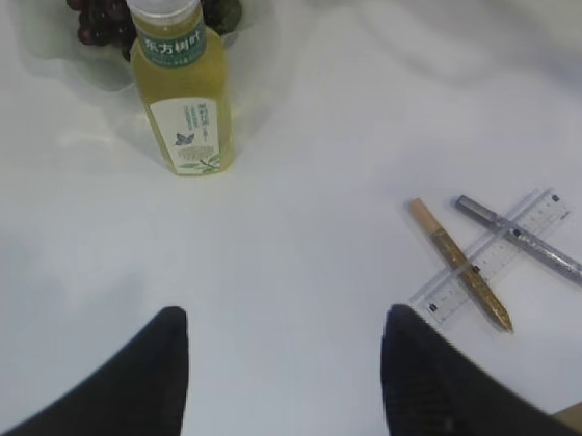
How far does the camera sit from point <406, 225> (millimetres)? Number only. 445
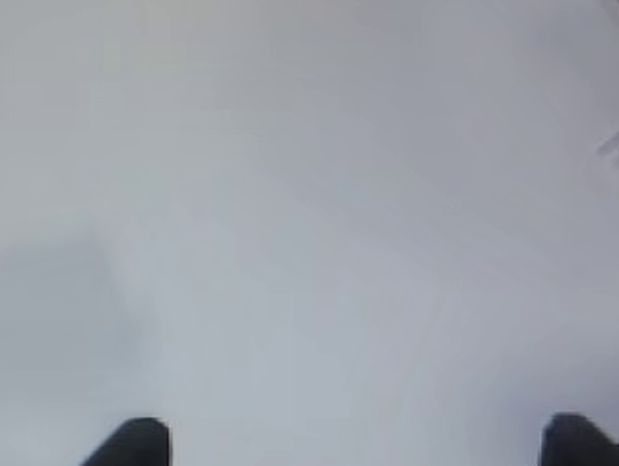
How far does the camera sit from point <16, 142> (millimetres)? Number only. 400
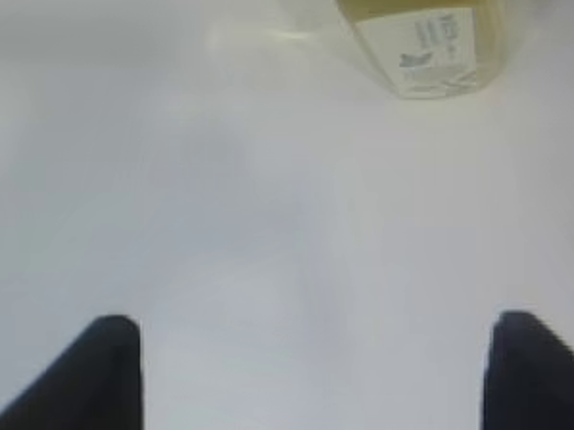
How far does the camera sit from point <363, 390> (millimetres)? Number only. 452
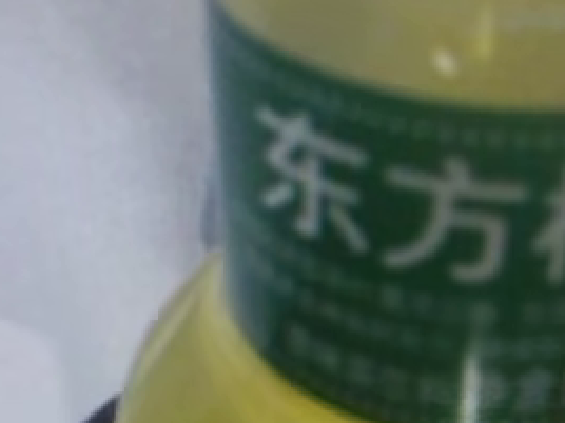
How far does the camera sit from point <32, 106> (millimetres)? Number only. 118
